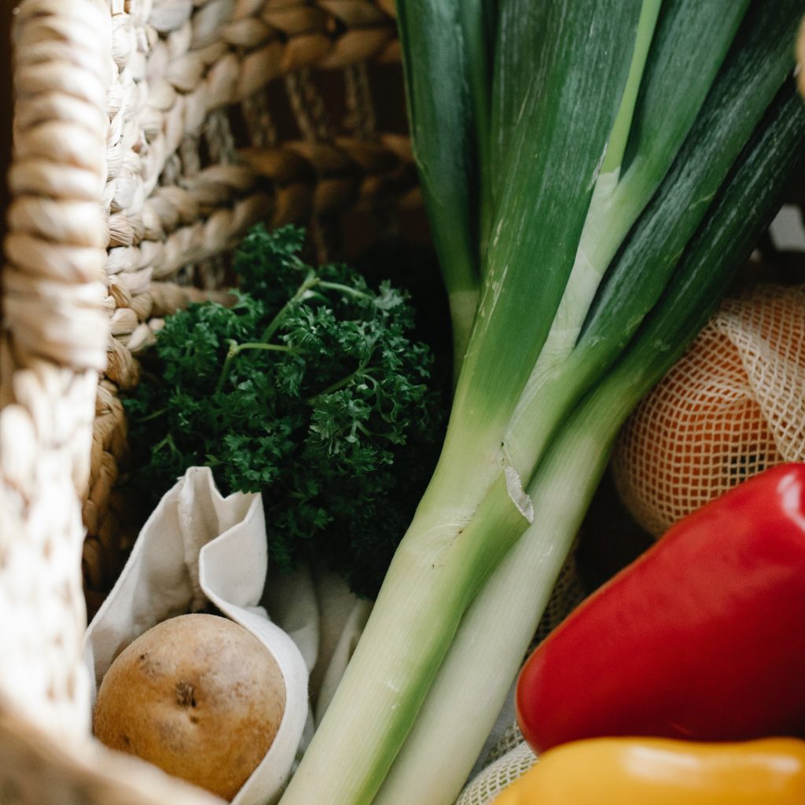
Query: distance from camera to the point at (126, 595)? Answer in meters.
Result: 0.500 m.
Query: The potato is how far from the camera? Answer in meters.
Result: 0.457 m.
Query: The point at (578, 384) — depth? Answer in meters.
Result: 0.523 m.
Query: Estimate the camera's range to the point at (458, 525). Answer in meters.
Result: 0.503 m.
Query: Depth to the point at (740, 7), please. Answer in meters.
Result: 0.509 m.
